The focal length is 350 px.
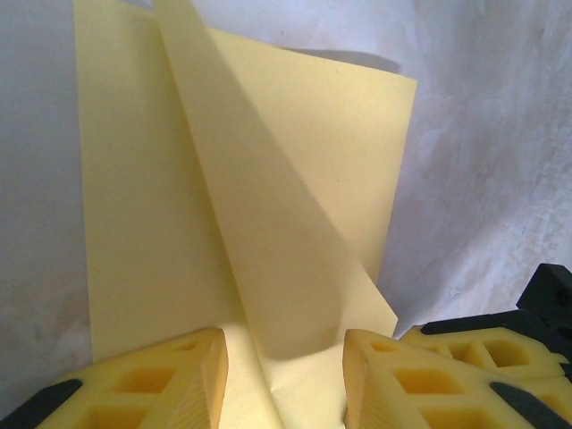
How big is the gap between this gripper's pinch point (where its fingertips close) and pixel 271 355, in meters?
0.016

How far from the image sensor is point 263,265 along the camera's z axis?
9.7 cm

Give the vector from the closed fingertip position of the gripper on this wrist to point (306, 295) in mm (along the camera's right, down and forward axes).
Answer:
(7, -10, 16)

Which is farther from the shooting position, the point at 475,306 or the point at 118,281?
the point at 475,306

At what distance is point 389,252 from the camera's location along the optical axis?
0.142 metres

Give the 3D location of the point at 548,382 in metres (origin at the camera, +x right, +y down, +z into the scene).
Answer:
(0.077, 0.047, 0.100)

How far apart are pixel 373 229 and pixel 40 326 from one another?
0.103 metres

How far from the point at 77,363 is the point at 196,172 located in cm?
4.6

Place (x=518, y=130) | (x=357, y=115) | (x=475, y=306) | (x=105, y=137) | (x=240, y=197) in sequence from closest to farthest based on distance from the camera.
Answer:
(x=105, y=137), (x=240, y=197), (x=357, y=115), (x=518, y=130), (x=475, y=306)

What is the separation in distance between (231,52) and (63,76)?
0.034 meters

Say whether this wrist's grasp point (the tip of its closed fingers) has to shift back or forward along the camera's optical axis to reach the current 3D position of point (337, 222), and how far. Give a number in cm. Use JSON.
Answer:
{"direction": "forward", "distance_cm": 2.0}

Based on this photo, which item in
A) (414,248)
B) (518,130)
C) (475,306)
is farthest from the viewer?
(475,306)

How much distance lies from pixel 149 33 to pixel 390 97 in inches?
3.19

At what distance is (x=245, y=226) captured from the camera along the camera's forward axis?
0.294ft

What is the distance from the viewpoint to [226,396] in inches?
3.95

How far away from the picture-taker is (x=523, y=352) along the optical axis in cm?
11.1

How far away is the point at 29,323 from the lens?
6.3 cm

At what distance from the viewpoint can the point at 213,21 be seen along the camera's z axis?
0.236 ft

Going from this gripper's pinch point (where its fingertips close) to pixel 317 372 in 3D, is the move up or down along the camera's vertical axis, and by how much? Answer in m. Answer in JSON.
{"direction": "down", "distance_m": 0.020}

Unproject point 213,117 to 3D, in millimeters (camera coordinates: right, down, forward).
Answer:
(-15, -22, 77)

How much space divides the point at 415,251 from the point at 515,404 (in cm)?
10.3

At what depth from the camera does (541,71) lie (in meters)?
0.212

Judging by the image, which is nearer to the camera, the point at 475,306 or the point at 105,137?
the point at 105,137

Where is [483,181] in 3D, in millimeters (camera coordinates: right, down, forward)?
(112, -20, 192)

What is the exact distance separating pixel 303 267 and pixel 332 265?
0.49 inches

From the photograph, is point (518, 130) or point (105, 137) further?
point (518, 130)

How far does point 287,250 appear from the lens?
0.331ft
